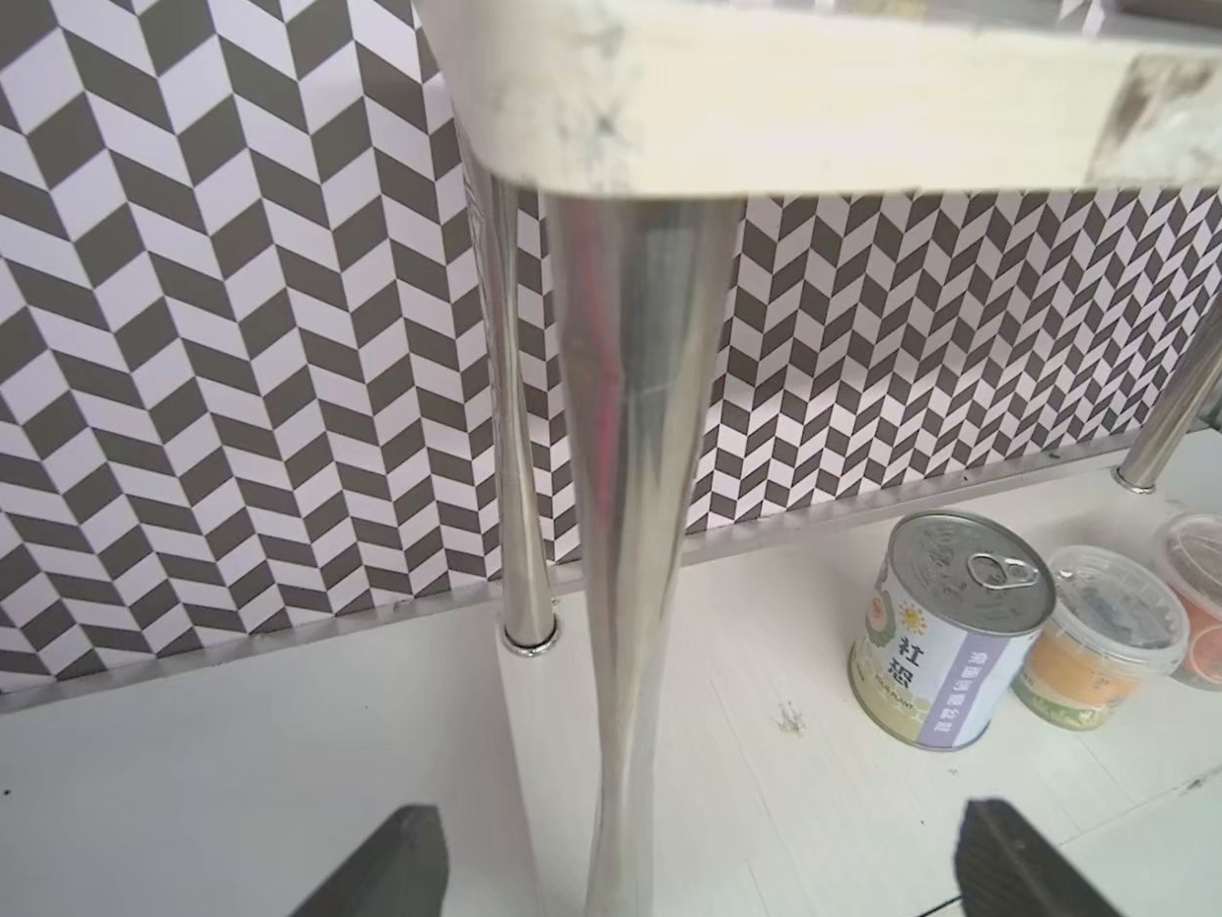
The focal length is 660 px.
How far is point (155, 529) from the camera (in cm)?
36.2
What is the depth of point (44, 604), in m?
0.362
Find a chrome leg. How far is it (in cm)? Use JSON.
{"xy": [636, 397], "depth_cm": 8.7}
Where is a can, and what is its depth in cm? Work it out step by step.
Location: (964, 587)
Endpoints: (883, 728), (999, 525)
Apparent size = √((999 − 883)² + (728 − 525)²) = 234 px
Real size ≈ 10.7 cm
Depth = focal length × real size ÷ apparent size = 660 × 10.7 ÷ 234 = 30.2 cm
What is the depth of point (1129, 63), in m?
0.076
